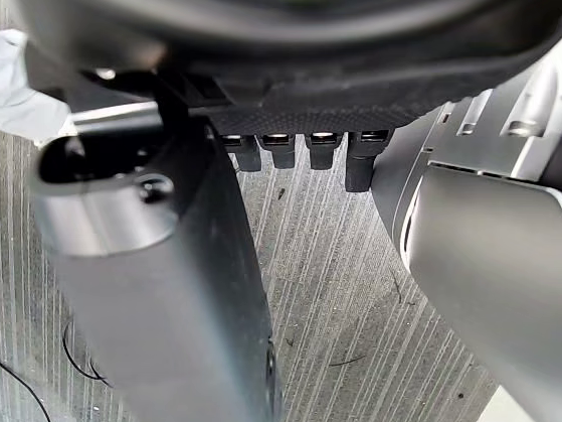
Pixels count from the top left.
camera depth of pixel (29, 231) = 73.1 centimeters
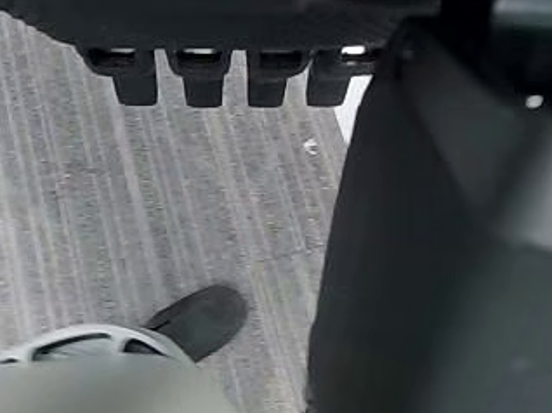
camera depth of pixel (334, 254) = 6.9 centimeters
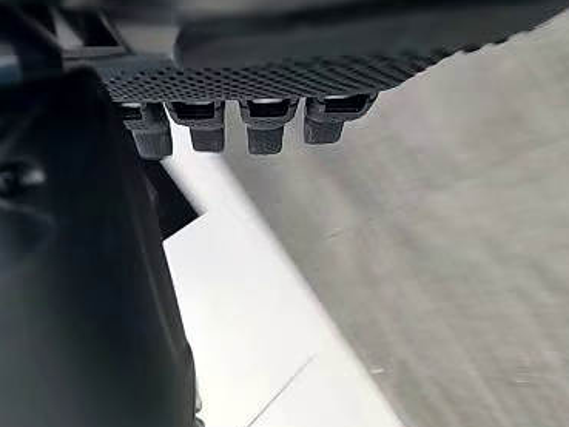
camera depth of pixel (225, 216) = 108.0 centimeters
